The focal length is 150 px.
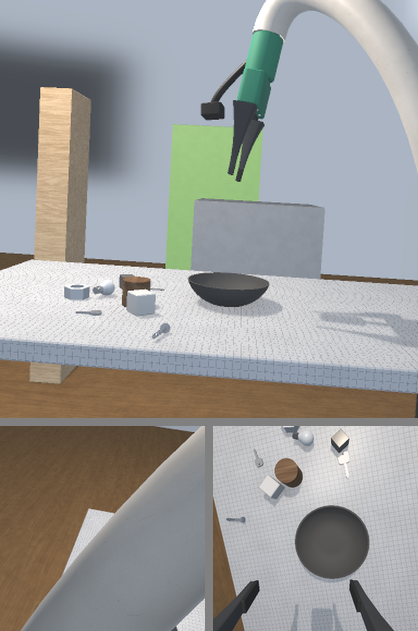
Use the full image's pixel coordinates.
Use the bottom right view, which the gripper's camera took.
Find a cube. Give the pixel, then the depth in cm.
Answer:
(271, 487), 32.1 cm

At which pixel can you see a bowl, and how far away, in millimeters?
(332, 542), 341 millimeters

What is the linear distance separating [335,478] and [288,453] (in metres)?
0.124

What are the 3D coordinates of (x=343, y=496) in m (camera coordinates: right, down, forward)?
(0.063, -0.071, 0.334)

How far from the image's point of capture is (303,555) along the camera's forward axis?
0.325 metres

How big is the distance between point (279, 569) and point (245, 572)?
0.094m

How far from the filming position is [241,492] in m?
0.368

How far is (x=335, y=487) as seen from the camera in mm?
335

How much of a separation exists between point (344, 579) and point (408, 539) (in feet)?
0.548

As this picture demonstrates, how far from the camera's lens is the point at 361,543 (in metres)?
0.311

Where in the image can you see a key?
[344,461]

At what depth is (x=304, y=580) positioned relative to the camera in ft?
1.184

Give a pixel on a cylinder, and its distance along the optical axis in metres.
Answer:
(289,472), 0.302 metres

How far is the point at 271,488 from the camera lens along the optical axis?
1.052 ft

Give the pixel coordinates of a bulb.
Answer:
[304, 437]

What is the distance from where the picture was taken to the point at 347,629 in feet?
1.159

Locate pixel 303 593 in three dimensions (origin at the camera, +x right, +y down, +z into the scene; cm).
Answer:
(-3.0, 16.1, 36.3)

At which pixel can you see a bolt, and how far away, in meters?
(241, 519), 0.358 meters

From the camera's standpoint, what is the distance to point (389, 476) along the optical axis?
0.318 meters
